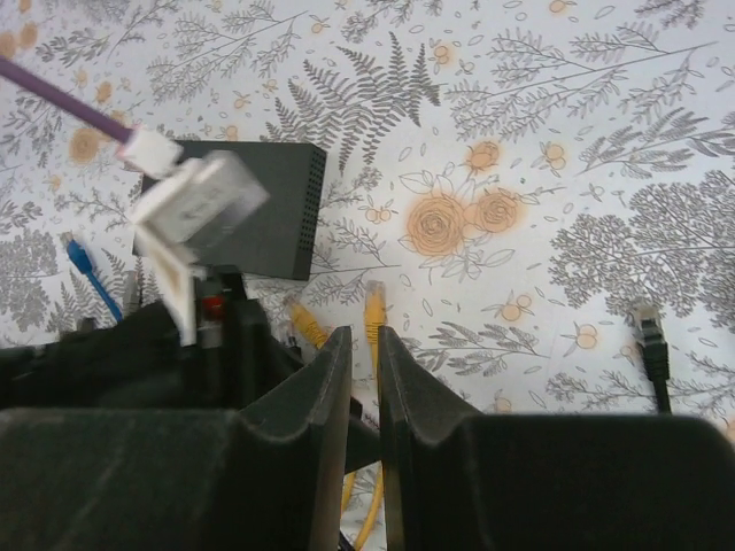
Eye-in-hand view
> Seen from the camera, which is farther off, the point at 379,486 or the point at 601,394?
the point at 379,486
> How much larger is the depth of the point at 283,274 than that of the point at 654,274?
approximately 2.4 in
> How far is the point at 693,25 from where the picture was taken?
approximately 10.4 in
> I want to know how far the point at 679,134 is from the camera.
approximately 10.4 in
